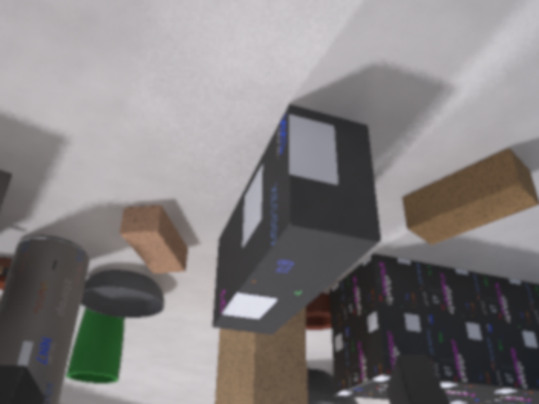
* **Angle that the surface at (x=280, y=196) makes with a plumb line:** 0 deg
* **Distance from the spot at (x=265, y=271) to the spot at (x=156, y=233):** 9.7 centimetres
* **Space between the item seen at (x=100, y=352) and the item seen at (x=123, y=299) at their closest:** 1.0 centimetres
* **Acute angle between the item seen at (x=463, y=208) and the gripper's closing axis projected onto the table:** 48 deg
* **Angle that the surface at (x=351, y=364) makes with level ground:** 90 deg
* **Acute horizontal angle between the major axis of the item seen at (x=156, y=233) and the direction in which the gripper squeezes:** 80 deg
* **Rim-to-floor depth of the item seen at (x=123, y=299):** 1.5 centimetres
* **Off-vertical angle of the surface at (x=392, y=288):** 0 deg
